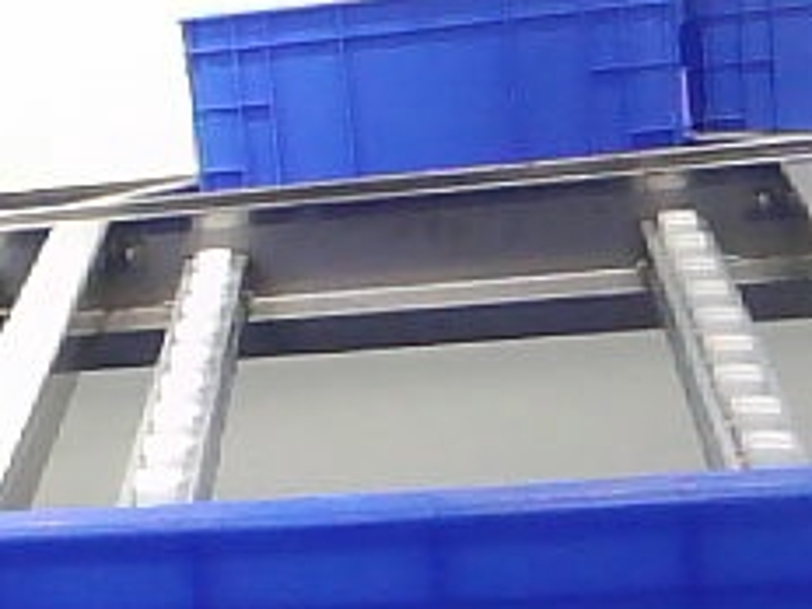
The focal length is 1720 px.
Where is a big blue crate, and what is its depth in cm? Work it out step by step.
Location: (526, 71)
Edges: (198, 108), (678, 54)
Size in pixels = sqrt((678 - 198)^2 + (108 - 54)^2) = 483 px
Physical size ≈ 42.0 cm
Distance = focal length * physical size / size in pixels = 1720 * 42.0 / 483 = 149.6 cm
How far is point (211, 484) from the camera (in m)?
0.920
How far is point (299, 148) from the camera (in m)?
1.545
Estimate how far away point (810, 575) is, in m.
0.480
